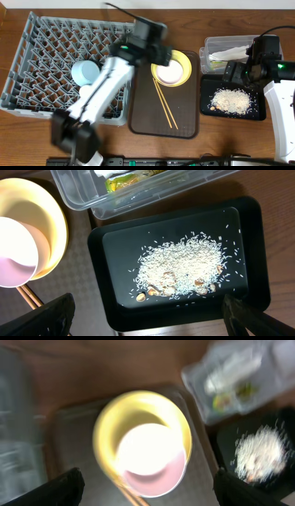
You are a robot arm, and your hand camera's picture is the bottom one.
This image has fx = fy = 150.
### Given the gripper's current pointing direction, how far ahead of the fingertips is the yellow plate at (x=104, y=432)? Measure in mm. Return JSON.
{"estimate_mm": 162}

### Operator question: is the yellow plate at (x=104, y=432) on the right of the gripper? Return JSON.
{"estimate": false}

